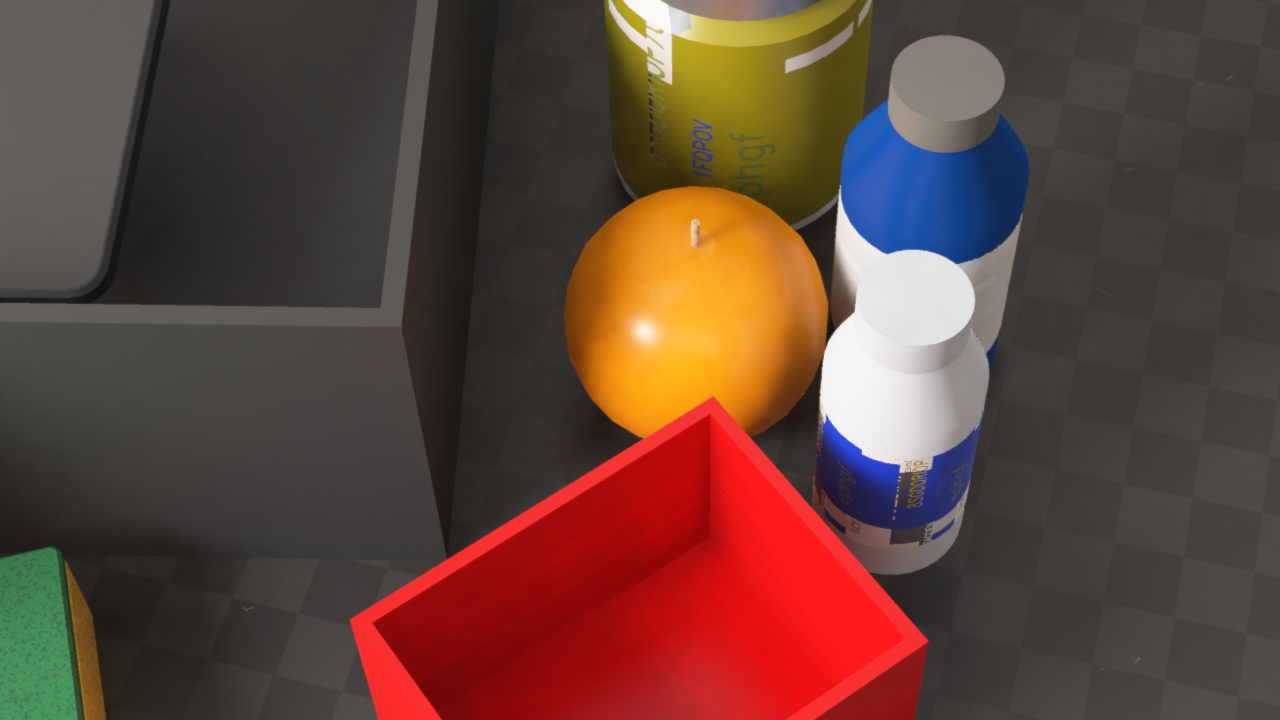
- please estimate depth for the surface at (778, 631)
Report lengths in centimeters.
- 63.1 centimeters.
- How long would a straight line from the bottle near (935, 178) to the surface at (641, 2) be, in centimeters?
- 10.3 centimeters.
- Checking: how far is the surface at (282, 534) from my camera right now, in centimeters?
- 64.0 centimeters.
- how far away is the surface at (778, 631) from the surface at (461, 366)
Report lengths in centimeters.
- 12.9 centimeters.
